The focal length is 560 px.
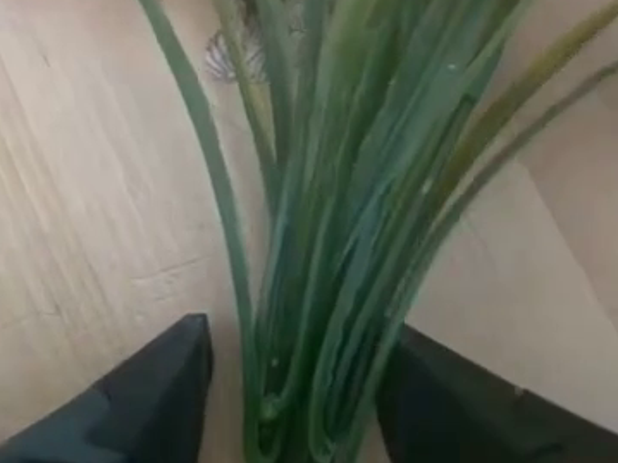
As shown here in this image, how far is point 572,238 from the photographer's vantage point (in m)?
0.124

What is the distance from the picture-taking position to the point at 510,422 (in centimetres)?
6.9

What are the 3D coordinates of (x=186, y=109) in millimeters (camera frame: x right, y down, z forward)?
(-25, -24, 110)

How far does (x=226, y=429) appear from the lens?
3.97 inches

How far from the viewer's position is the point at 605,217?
12.7cm

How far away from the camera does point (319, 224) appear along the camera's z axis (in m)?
0.099

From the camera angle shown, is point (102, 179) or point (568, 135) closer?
point (102, 179)

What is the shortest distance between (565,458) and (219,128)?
3.14 inches

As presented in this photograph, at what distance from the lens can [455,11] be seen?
10.9 cm

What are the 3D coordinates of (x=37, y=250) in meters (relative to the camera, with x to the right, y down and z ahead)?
(-0.052, 0.004, 0.100)

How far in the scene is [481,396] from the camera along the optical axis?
7.5 centimetres

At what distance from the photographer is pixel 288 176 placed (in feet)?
0.336

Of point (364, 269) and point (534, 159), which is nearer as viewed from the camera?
point (364, 269)

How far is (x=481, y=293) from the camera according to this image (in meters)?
0.117

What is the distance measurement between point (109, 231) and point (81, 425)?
50 millimetres

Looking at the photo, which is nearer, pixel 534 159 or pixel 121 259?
pixel 121 259

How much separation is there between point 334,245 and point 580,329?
0.058 meters

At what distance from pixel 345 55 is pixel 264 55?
0.055 ft

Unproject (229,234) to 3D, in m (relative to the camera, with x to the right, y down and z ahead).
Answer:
(-0.016, 0.001, 0.107)

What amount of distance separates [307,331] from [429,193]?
3.5 centimetres
